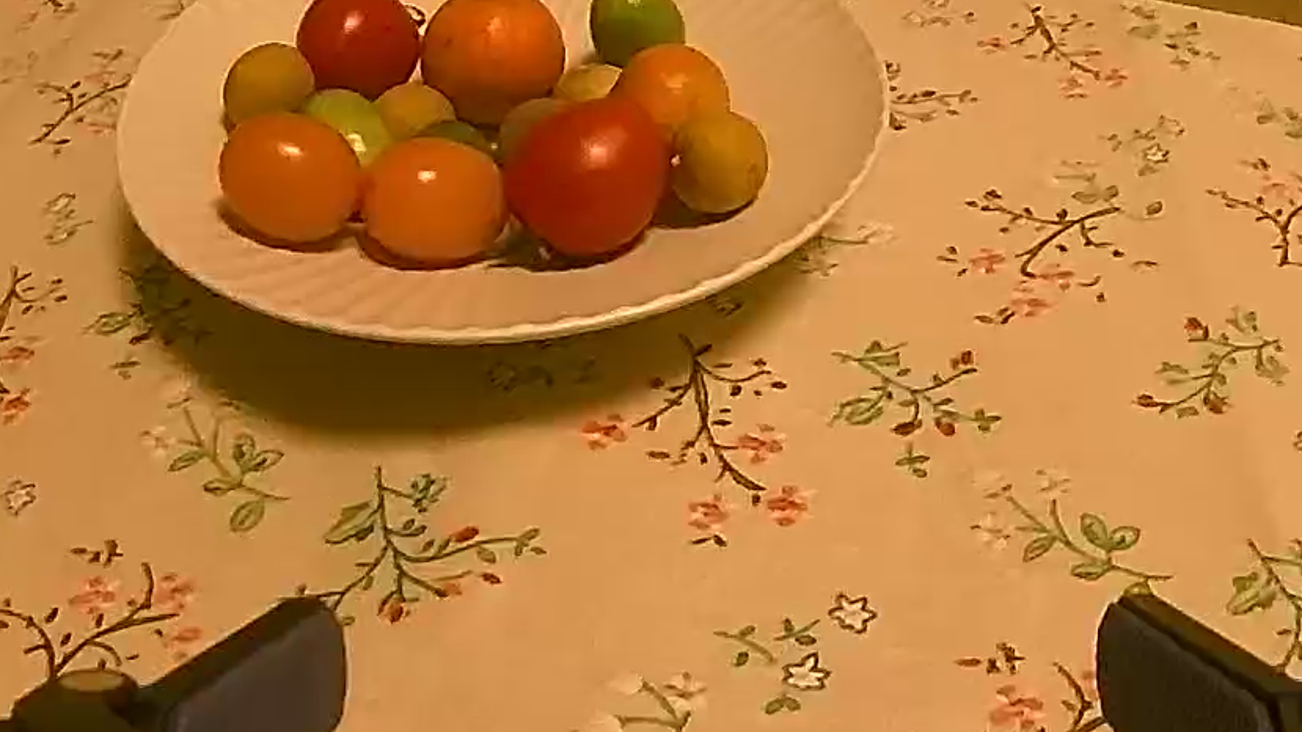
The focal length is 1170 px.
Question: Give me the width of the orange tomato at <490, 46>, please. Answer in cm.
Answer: About 3.8 cm.

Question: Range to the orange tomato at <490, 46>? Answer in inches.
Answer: About 12.5 in.

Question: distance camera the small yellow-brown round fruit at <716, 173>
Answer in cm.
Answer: About 27.8 cm.

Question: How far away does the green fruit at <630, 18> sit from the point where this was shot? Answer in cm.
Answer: About 32.5 cm.

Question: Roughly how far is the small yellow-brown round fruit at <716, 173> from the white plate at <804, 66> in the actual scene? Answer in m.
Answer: About 0.070 m.

